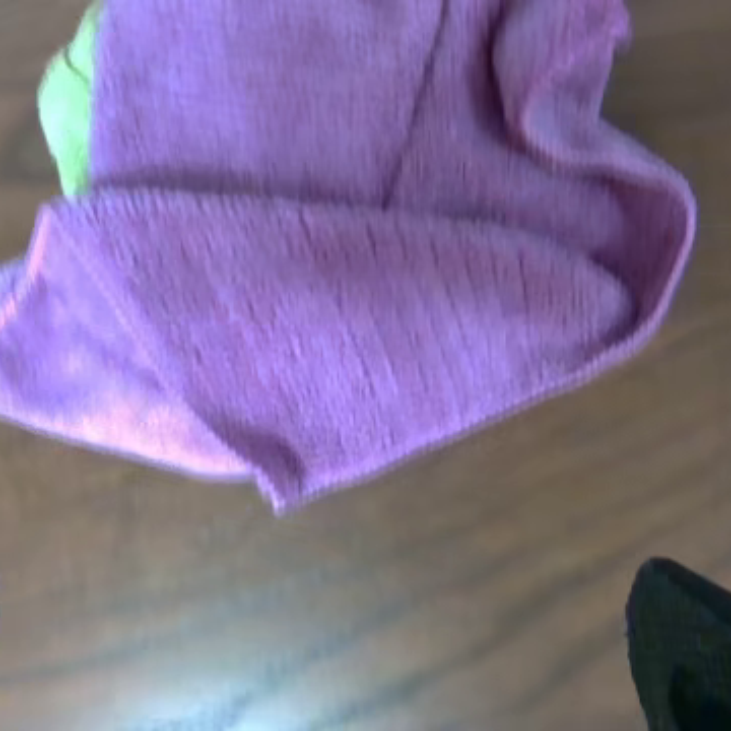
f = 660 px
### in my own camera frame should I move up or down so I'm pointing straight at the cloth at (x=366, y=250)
The answer is up.

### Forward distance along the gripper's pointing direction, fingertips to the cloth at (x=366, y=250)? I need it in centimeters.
10.7 centimeters more.

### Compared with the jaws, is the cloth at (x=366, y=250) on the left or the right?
Right!

